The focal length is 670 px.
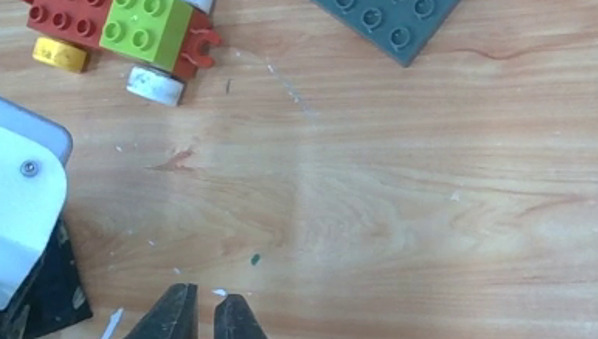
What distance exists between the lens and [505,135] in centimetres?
29.7

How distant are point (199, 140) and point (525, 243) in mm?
162

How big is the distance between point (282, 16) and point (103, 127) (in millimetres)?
115

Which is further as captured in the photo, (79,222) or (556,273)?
(79,222)

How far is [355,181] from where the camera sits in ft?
1.030

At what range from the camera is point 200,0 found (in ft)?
1.074

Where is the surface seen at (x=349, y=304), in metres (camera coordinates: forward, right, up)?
(0.309, 0.023, -0.063)

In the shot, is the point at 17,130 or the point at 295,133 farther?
the point at 295,133

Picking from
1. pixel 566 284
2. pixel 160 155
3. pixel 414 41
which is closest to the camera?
pixel 566 284

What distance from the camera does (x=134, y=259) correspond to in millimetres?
345

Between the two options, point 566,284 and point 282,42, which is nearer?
point 566,284

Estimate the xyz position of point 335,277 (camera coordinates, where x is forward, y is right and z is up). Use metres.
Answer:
(0.312, 0.016, -0.051)

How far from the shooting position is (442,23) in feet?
1.014

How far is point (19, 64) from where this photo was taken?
0.382 meters

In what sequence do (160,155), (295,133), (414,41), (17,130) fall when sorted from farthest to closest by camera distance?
(160,155), (295,133), (414,41), (17,130)

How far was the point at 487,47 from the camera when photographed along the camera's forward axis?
303 millimetres

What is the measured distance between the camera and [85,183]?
35.9 centimetres

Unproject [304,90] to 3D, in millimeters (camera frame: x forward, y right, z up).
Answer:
(327, 2, 38)

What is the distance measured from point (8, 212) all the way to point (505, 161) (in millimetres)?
203

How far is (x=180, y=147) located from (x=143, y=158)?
2.3cm

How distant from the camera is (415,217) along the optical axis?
30.4cm

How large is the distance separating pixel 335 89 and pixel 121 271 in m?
0.147
